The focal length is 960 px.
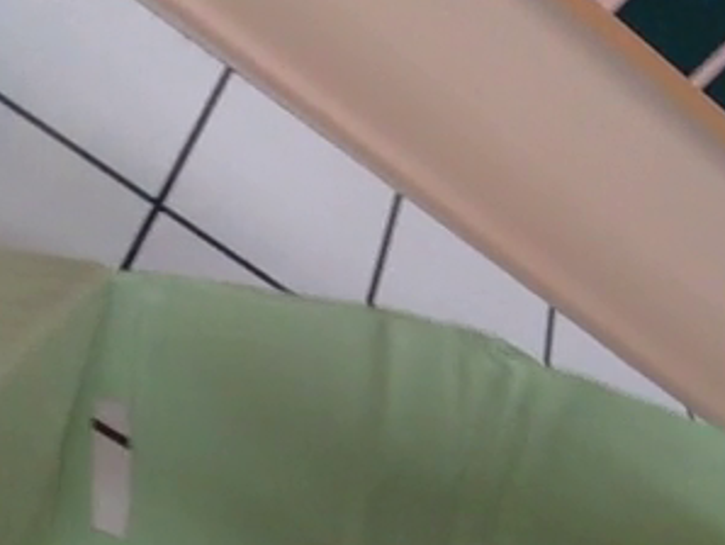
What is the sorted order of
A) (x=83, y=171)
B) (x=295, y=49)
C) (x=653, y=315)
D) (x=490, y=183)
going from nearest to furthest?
(x=83, y=171)
(x=295, y=49)
(x=490, y=183)
(x=653, y=315)

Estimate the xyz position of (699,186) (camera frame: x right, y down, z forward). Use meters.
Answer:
(0.155, -0.039, 0.480)

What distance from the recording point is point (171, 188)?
0.379 meters

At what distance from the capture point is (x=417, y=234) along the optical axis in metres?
0.463

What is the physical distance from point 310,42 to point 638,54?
0.144 m

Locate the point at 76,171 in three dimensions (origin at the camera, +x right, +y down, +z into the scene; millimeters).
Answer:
(-107, -38, 352)

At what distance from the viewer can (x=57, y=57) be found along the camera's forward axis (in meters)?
0.376

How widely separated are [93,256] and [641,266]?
0.970 feet

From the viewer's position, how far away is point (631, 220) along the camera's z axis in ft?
1.637

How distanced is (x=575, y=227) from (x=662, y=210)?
0.041 metres

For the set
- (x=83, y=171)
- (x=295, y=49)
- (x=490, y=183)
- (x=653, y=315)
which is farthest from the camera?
(x=653, y=315)

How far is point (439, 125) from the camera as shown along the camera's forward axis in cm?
48.0

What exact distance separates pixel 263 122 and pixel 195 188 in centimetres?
6.3

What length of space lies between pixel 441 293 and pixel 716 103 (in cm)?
14.4

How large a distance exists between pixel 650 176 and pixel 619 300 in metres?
0.076

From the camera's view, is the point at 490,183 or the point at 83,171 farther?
the point at 490,183

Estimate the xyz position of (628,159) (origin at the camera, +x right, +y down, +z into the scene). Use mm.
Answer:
(122, -52, 477)

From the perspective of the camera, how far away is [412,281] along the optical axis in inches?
17.29

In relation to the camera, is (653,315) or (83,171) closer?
(83,171)

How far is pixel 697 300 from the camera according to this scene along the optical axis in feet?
1.715

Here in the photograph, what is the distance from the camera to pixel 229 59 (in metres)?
0.443

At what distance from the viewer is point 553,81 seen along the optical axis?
0.457 m
